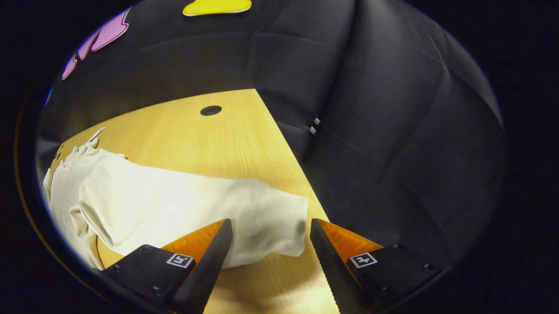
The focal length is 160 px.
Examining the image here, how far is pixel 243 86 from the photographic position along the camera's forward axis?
1.568 feet

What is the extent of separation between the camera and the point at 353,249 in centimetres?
8.0

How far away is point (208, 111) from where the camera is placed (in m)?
0.364

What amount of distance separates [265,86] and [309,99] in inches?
6.18

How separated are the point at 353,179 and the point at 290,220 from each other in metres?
0.344

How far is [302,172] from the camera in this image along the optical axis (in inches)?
8.91

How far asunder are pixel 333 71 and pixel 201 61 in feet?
1.296

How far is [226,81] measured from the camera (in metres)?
0.438

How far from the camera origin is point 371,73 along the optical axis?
29.0 cm

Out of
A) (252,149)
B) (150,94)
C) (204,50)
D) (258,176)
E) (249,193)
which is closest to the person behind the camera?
(249,193)

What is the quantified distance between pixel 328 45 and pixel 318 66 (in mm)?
91

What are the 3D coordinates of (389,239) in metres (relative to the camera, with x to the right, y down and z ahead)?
(0.346, 0.289, 0.332)

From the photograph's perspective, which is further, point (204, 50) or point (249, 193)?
point (204, 50)

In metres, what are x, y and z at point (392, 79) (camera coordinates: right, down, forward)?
(0.262, -0.198, 0.249)

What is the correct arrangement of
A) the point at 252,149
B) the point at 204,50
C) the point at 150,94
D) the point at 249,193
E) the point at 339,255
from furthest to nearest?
the point at 150,94
the point at 204,50
the point at 252,149
the point at 249,193
the point at 339,255

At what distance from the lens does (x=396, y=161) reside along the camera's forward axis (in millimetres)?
308

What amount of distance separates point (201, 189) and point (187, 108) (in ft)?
1.049

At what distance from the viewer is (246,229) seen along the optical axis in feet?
0.498

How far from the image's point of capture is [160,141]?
0.864 ft

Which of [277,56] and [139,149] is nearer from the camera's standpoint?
[139,149]

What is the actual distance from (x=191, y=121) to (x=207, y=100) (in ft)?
0.441

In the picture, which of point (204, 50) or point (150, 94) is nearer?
point (204, 50)

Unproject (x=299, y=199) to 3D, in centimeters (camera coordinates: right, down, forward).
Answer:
(2.6, 6.0, 18.9)
